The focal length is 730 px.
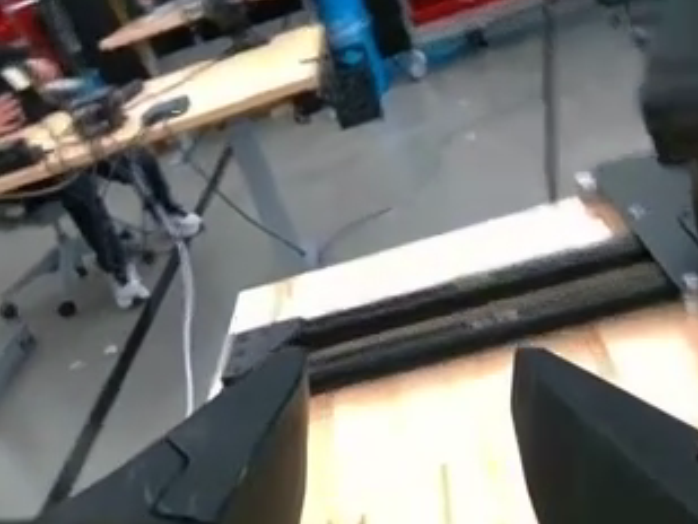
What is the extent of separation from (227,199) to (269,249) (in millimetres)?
622

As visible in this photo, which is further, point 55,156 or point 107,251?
point 107,251

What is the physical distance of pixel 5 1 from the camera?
13.853 feet

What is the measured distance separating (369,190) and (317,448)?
8.547 ft

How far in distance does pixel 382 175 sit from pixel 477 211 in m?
0.67

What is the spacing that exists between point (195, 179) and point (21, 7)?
1793 millimetres

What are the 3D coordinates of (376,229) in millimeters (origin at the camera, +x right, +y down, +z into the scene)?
(99, -121, 2698)

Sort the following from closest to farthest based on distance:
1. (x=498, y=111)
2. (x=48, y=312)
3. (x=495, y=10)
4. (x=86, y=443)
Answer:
(x=86, y=443) < (x=48, y=312) < (x=498, y=111) < (x=495, y=10)

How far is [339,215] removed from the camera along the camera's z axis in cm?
289.7

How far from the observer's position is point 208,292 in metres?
2.73

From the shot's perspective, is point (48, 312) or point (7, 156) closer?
point (7, 156)

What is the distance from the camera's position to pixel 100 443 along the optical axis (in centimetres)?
208.9

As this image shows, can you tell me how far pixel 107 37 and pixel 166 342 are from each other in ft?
9.04

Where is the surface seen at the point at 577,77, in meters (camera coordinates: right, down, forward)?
(1.077, -0.870, 3.442)

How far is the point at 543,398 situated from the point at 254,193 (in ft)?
7.23

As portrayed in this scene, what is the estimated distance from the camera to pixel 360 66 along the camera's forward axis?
88.25 inches

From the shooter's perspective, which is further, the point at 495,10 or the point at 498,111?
the point at 495,10

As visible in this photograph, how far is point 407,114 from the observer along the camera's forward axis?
3718mm

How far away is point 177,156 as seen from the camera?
142.17 inches

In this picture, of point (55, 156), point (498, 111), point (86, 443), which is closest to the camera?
point (55, 156)

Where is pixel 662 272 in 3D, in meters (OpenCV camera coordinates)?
(0.210, 0.007, 0.488)

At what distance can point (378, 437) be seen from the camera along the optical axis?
0.46 m

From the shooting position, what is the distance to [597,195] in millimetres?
614
